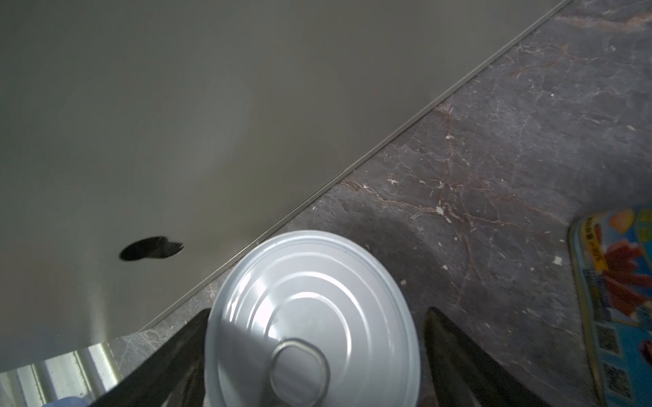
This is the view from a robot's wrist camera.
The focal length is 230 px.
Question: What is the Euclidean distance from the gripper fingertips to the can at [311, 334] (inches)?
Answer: Around 0.6 in, I'd say.

